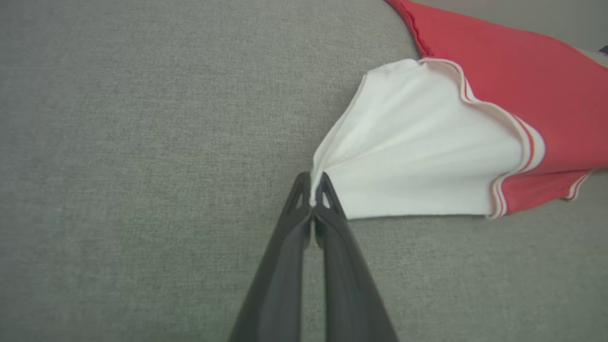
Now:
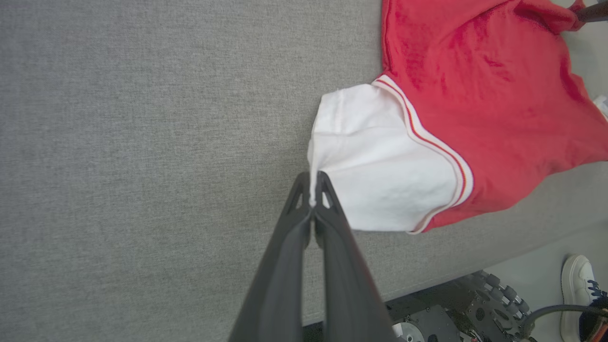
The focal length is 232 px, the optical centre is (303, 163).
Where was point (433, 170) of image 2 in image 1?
moved
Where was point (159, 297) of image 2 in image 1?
out of view
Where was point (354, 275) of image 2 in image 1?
on the gripper
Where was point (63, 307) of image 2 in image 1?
out of view
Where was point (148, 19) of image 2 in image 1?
[247, 209]
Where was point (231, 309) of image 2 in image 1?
out of view
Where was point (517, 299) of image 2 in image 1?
out of view
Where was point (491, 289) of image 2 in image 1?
out of view
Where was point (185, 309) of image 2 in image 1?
out of view
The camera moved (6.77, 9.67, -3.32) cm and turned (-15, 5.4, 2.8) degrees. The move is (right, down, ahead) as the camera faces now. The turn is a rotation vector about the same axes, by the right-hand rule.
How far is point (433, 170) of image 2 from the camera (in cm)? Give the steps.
Match in image 1: it moved, so can't triangulate
Depth ≈ 15.1 cm
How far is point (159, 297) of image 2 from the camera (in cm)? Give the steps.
Match in image 1: out of view, so can't triangulate
Depth ≈ 15.1 cm
